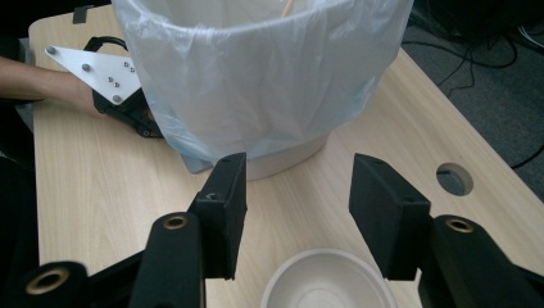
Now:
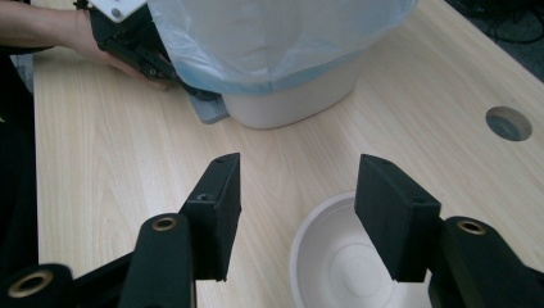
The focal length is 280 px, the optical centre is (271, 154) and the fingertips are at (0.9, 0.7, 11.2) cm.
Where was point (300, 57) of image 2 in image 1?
[272, 145]
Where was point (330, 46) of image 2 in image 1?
[296, 138]
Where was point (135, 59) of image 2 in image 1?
[131, 123]
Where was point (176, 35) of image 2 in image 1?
[168, 118]
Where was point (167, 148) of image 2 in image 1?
[158, 196]
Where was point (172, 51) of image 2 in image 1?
[164, 130]
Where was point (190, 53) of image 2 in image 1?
[180, 133]
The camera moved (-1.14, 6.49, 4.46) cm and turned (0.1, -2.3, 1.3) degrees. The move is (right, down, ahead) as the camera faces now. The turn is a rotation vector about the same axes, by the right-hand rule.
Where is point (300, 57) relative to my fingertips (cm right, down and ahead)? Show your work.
Same point in image 1: (272, 145)
Lens distortion: small
With the camera's turn undone = (272, 145) rotated by (-0.1, 2.3, -1.3) degrees = (283, 145)
Shift in y = 145 − 57 = 88 px
Pixels from centre = 145 − 154 = -9 px
Depth = (focal length × move down − pixels from centre × move ahead) ÷ shift = (280 × 6.49 − (-9) × 4.46) ÷ 88 = (1817.2 − (-40.14)) ÷ 88 = 1857.34 ÷ 88 = 21.1 cm
Right of the camera = (x − centre x) × depth ÷ focal length = (300 − 271) × 21.1 ÷ 280 = 2.2 cm
Down from the camera = (y − centre y) × depth ÷ focal length = (57 − 154) × 21.1 ÷ 280 = -7.3 cm
From the fingertips = (right, down, depth) − fingertips = (2.2, -7.3, 21.1) − (0.9, 0.7, 11.2) = (1.3, -8.0, 9.9) cm
Between the fingers? no
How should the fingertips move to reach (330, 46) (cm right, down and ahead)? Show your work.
Same point in image 1: (296, 138)
Lens distortion: small
With the camera's turn undone = (296, 138) rotated by (-0.1, 2.3, -1.3) degrees = (307, 138)
Shift in y = 138 − 46 = 92 px
Pixels from centre = 138 − 154 = -16 px
Depth = (focal length × move down − pixels from centre × move ahead) ÷ shift = (280 × 6.49 − (-16) × 4.46) ÷ 92 = (1817.2 − (-71.36)) ÷ 92 = 1888.56 ÷ 92 = 20.5 cm
Right of the camera = (x − centre x) × depth ÷ focal length = (330 − 271) × 20.5 ÷ 280 = 4.3 cm
Down from the camera = (y − centre y) × depth ÷ focal length = (46 − 154) × 20.5 ÷ 280 = -7.9 cm
From the fingertips = (right, down, depth) − fingertips = (4.3, -7.9, 20.5) − (0.9, 0.7, 11.2) = (3.4, -8.6, 9.3) cm
Between the fingers? no
